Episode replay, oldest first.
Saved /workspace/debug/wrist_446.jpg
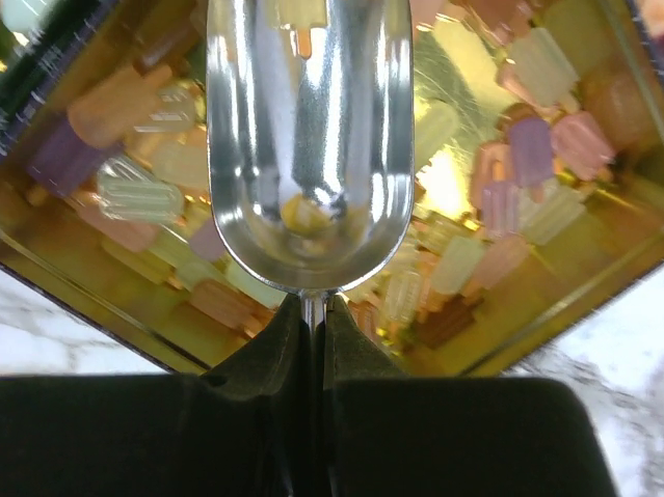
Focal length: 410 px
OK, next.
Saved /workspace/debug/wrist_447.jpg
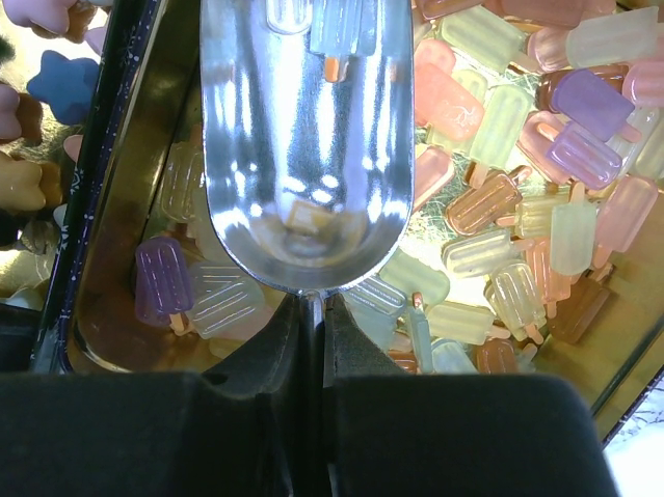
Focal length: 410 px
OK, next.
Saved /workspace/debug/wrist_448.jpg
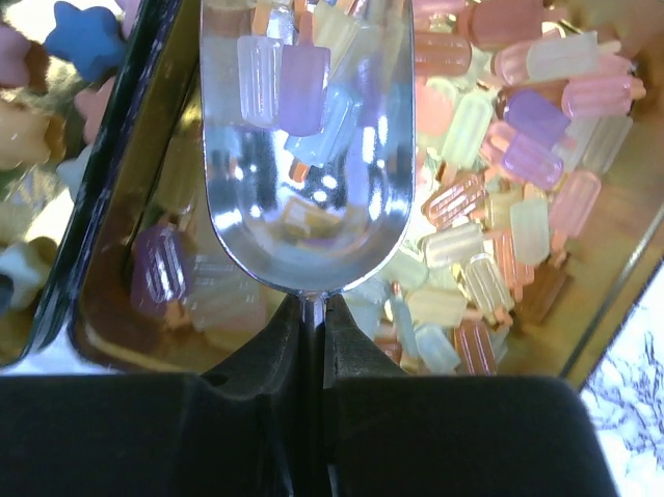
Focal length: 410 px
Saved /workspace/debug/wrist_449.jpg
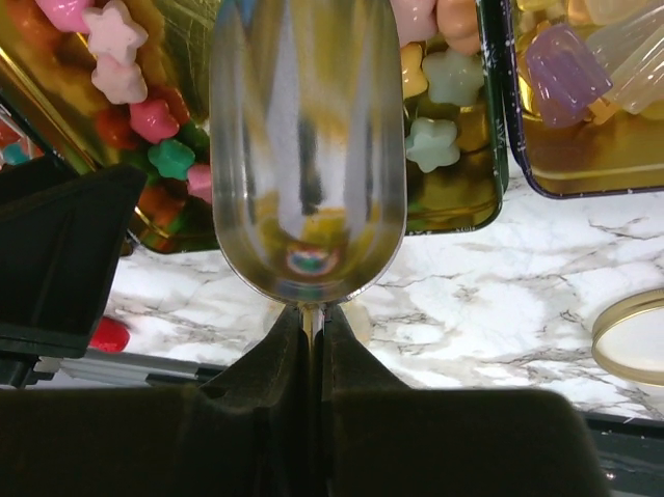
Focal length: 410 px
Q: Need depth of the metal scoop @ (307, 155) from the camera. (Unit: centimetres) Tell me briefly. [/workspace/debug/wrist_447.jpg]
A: Somewhere near 11.7 cm.
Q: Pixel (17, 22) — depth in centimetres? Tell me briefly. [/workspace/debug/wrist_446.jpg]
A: Roughly 12.0 cm.
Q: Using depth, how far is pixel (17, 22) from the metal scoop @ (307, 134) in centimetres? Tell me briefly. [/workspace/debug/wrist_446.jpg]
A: 9.2 cm
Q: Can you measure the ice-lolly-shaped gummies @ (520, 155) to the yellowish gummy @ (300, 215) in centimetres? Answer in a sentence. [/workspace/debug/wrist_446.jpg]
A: They're about 9.4 cm apart.
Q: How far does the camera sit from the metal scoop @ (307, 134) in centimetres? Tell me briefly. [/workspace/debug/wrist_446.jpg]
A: 12.2 cm or so.
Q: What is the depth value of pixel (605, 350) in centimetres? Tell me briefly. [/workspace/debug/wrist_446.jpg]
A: Somewhere near 23.4 cm.
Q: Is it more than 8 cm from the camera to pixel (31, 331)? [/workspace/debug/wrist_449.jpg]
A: Yes.
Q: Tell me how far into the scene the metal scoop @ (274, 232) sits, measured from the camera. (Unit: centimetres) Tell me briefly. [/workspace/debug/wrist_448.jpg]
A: 11.5 cm, roughly.
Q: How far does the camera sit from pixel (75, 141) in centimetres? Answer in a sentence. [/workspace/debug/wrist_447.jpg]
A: That's 13.4 cm.
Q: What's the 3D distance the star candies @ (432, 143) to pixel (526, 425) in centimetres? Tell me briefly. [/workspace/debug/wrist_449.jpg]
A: Just about 13.9 cm.
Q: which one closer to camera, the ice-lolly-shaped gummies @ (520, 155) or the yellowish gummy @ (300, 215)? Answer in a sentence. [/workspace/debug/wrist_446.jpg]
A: The nearer one is the yellowish gummy.
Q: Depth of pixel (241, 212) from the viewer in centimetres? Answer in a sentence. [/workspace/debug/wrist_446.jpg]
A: That's 12.3 cm.
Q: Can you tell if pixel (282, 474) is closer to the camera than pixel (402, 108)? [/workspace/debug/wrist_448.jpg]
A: Yes.
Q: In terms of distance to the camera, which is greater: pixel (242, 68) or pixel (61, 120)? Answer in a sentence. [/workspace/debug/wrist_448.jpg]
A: Pixel (61, 120) is further.
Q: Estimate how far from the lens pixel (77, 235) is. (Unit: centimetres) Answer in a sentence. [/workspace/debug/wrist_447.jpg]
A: That's 10.3 cm.
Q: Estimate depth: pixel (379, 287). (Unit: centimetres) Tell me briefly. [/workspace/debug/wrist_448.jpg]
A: Roughly 17.1 cm.
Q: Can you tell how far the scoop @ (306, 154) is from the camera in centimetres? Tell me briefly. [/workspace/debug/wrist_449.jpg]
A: 11.6 cm, roughly.
